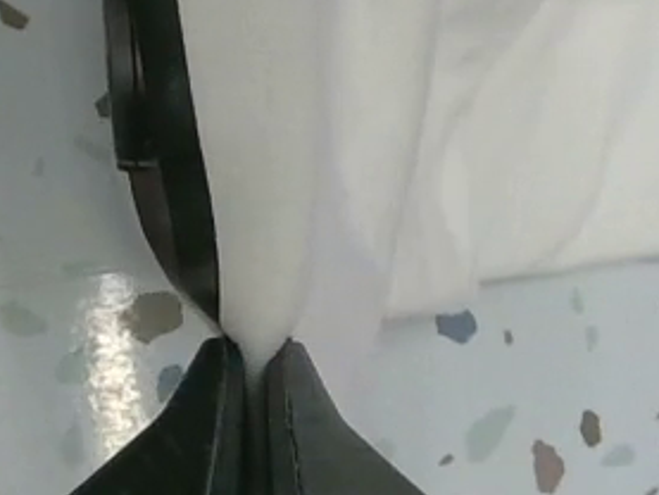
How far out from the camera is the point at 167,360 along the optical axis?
0.27m

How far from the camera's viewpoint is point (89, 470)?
0.27 meters

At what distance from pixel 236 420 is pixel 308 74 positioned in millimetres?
62

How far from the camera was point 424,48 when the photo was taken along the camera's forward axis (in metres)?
0.25

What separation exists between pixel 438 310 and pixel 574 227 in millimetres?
56

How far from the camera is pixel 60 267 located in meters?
0.26

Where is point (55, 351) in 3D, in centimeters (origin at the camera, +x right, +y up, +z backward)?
(-7.7, -2.9, -25.8)

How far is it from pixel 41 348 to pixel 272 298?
136 millimetres

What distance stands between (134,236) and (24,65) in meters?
0.06

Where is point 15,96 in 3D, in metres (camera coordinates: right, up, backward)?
(-0.084, 0.040, -0.244)

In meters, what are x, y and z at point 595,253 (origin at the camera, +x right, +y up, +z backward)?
(0.089, -0.002, -0.320)

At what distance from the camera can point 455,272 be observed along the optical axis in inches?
11.65

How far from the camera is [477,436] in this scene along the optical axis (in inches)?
12.38

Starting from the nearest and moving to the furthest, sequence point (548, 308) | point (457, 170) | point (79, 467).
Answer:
1. point (79, 467)
2. point (457, 170)
3. point (548, 308)

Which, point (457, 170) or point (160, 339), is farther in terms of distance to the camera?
point (457, 170)

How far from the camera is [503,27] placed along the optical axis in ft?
0.94

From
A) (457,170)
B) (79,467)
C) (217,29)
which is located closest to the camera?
(217,29)

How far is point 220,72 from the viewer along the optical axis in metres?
0.14

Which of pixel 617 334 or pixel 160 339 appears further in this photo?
pixel 617 334

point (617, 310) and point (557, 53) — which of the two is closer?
point (557, 53)

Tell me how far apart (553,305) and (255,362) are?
0.660ft

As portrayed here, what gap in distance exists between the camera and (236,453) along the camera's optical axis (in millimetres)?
102
